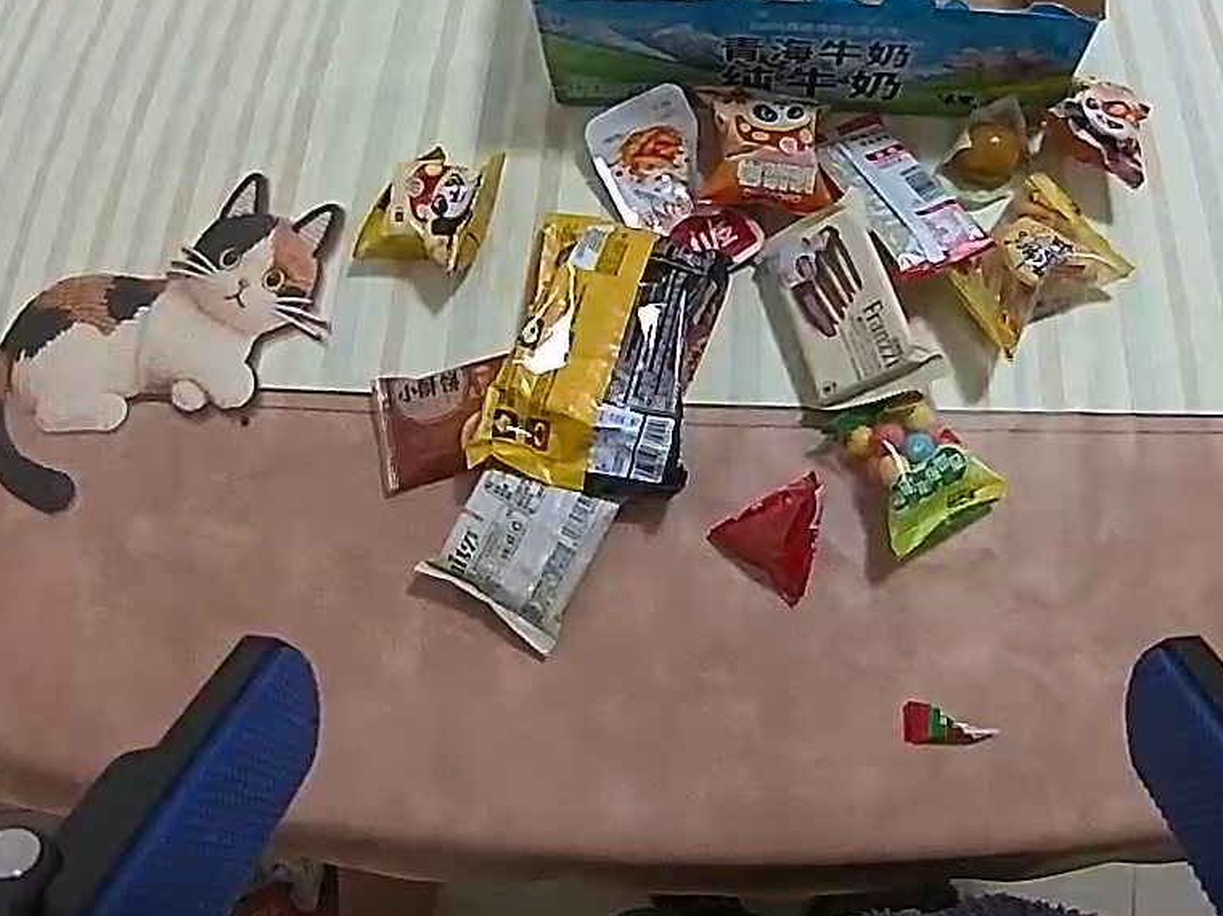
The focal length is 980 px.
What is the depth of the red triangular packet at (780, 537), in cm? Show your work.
Actual size: about 5.3 cm
Edge pixels: (758, 500), (808, 585)
Size in pixels = sqrt((808 - 758)^2 + (585 - 500)^2) = 99 px
Depth = focal length * actual size / size in pixels = 980 * 5.3 / 99 = 52.5 cm
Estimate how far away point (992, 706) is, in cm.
48.6
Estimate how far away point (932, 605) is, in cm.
50.4
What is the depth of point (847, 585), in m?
0.506
